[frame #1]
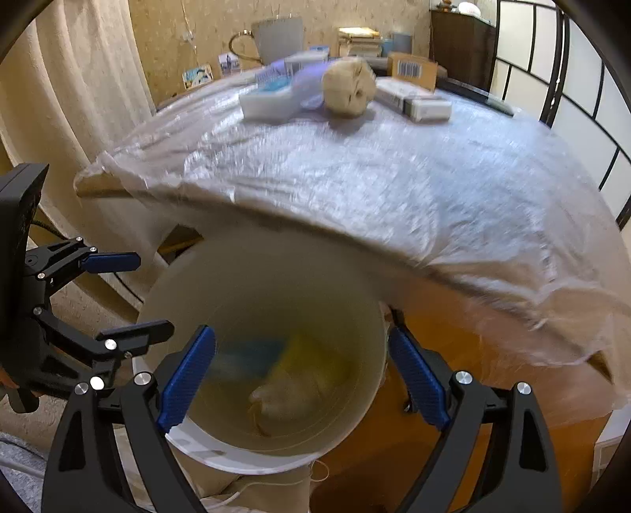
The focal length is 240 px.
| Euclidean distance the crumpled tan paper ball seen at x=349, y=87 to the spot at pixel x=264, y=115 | 82 mm |
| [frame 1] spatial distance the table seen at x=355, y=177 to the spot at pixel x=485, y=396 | 121 mm |
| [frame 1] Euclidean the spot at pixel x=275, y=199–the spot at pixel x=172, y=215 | 84 mm |
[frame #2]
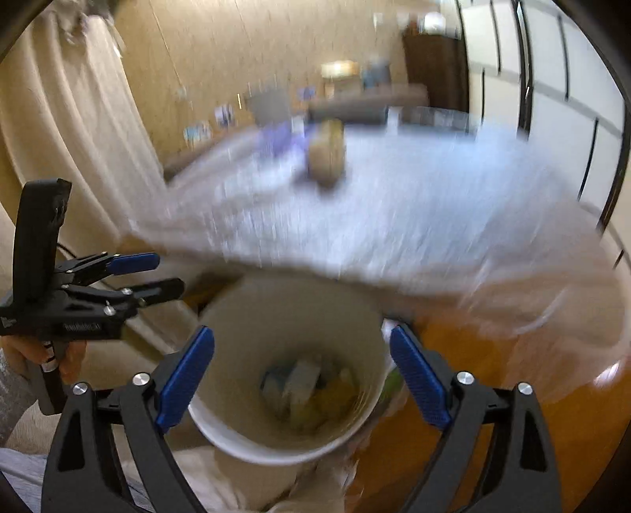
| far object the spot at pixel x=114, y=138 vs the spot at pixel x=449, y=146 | the spot at pixel x=114, y=138 |
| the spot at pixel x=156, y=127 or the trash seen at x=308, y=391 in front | the trash seen at x=308, y=391 |
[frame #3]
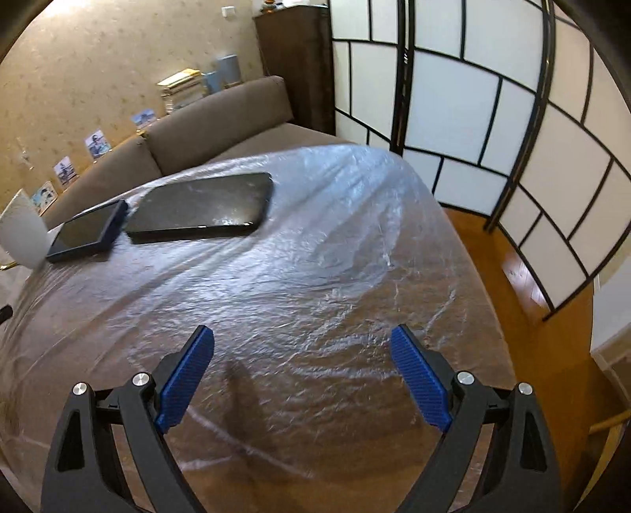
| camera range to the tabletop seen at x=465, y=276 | 134 mm |
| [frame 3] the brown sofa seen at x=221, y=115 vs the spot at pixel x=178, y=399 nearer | the spot at pixel x=178, y=399 |
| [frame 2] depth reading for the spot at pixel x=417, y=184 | 231 mm |
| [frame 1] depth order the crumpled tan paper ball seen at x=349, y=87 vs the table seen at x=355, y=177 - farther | the crumpled tan paper ball |
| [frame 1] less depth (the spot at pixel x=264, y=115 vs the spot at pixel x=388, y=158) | the spot at pixel x=388, y=158 |
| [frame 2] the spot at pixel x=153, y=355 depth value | 591 mm |
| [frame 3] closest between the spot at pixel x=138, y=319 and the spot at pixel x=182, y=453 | the spot at pixel x=182, y=453 |
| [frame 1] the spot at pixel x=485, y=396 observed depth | 55 mm |
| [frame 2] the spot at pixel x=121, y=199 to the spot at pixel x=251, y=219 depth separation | 480 mm |
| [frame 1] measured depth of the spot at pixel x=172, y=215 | 151 mm |
